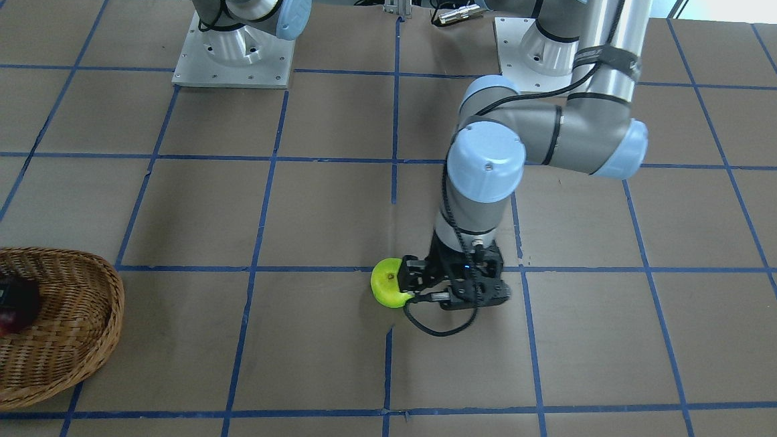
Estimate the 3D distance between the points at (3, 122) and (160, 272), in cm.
52.2
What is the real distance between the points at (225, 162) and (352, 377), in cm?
50.2
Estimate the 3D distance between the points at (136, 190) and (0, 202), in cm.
24.1
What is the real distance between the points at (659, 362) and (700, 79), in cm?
71.1
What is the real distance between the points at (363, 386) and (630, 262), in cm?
53.3
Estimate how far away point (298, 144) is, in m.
0.986
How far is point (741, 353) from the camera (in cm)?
80.6
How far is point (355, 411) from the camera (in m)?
0.730
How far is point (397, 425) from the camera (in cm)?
72.3
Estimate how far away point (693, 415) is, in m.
0.753
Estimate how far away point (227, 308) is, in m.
0.803
